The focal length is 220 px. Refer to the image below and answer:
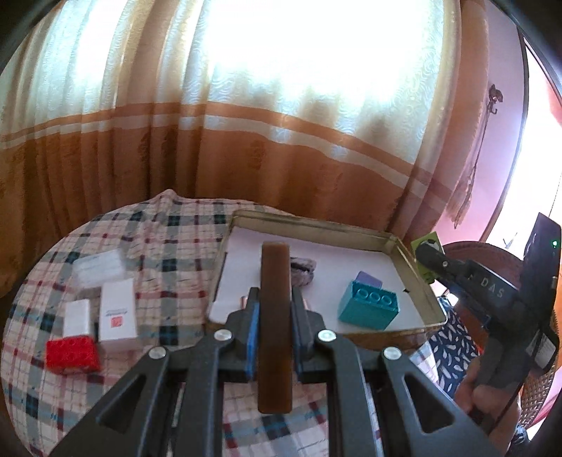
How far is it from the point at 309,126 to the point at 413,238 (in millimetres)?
382

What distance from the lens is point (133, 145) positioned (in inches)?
16.72

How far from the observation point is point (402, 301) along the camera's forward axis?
27.4cm

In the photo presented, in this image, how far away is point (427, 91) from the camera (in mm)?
308

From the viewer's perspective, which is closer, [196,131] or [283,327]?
[283,327]

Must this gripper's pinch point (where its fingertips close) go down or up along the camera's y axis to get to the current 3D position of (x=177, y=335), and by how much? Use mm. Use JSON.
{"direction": "down", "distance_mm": 62}

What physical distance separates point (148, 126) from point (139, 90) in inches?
4.12

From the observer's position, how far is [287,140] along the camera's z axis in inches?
16.78

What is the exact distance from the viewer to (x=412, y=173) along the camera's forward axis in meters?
0.428

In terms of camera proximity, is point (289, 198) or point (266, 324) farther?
point (289, 198)

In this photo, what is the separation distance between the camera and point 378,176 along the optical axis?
0.498 metres

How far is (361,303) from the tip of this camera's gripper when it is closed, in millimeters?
129

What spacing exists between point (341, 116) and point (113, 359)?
0.545 meters

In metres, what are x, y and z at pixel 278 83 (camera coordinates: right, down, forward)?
(0.007, -0.340, 0.374)

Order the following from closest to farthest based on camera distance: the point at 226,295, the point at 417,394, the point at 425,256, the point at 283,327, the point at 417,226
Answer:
1. the point at 417,394
2. the point at 283,327
3. the point at 425,256
4. the point at 226,295
5. the point at 417,226

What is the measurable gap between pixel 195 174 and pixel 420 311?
0.557 m

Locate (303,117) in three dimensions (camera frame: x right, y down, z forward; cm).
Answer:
(6.4, -27.6, 42.5)

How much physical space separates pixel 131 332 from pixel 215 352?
0.470 feet

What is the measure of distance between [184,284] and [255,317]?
18.3 centimetres

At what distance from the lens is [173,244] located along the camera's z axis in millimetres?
298

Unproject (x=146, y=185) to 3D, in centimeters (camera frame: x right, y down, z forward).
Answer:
(-36.3, -15.7, 51.7)

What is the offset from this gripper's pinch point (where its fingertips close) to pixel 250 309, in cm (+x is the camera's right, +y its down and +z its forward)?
(-1.1, -0.2, -3.2)

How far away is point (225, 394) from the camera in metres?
0.152

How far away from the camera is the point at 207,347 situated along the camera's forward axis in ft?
0.233

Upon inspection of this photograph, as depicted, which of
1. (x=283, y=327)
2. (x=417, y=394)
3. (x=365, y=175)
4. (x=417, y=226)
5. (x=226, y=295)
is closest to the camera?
(x=417, y=394)

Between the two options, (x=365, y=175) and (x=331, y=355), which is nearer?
(x=331, y=355)

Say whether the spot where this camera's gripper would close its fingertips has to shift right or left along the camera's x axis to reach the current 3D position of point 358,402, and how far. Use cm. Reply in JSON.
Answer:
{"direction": "right", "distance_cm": 2.5}
